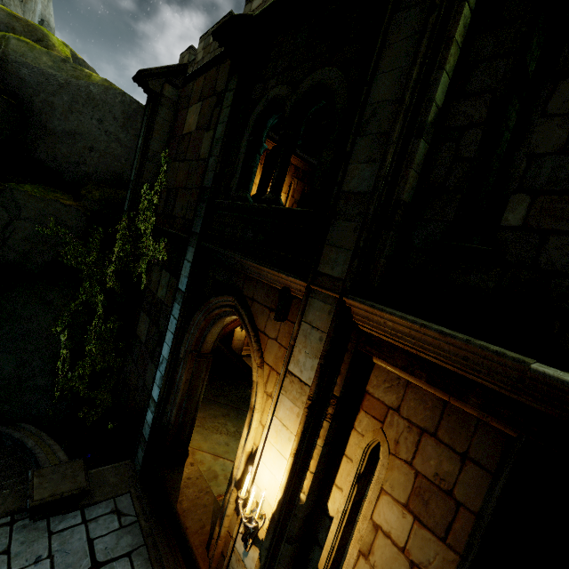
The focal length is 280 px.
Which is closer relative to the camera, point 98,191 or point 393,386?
point 393,386

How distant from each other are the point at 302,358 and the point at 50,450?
24.8 ft

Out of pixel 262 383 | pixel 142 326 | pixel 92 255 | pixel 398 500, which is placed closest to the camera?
pixel 398 500

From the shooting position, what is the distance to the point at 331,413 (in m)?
3.26

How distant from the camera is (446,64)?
285 centimetres

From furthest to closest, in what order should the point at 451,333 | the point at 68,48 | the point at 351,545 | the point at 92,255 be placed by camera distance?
1. the point at 68,48
2. the point at 92,255
3. the point at 351,545
4. the point at 451,333

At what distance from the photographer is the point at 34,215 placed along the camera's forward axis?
8859 millimetres

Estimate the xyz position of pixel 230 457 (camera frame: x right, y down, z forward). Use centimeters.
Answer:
(-144, 463, 762)

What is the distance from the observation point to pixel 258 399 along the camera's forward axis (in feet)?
13.4

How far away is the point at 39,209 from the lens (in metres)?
8.89

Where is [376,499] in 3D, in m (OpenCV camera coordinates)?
(0.97, 2.26, 2.99)

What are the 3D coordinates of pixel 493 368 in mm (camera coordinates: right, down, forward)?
(1597, 641, 2170)

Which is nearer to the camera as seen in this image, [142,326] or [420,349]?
[420,349]

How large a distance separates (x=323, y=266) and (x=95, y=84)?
11463 millimetres

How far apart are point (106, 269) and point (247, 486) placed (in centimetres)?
879

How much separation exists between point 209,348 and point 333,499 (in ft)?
11.9

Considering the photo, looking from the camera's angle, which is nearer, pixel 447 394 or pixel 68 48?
pixel 447 394

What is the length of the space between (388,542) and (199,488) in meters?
4.24

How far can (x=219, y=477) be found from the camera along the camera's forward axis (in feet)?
22.6

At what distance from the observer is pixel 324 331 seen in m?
3.26

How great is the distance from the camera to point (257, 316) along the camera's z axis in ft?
14.6

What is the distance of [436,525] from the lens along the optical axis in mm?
2578

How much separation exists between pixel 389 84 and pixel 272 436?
170 inches
